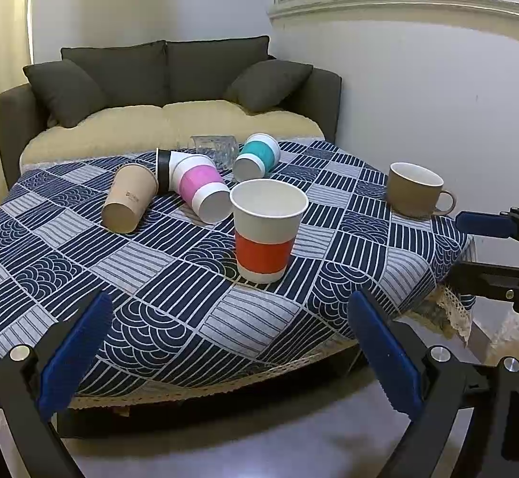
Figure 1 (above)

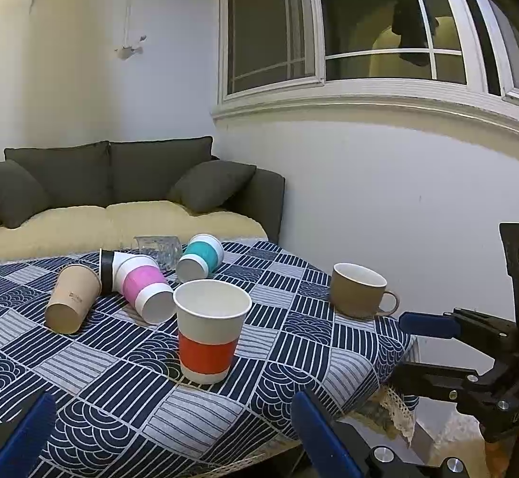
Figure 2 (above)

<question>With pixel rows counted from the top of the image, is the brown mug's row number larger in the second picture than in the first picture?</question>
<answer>yes</answer>
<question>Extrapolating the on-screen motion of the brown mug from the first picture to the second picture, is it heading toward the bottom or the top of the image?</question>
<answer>the bottom</answer>
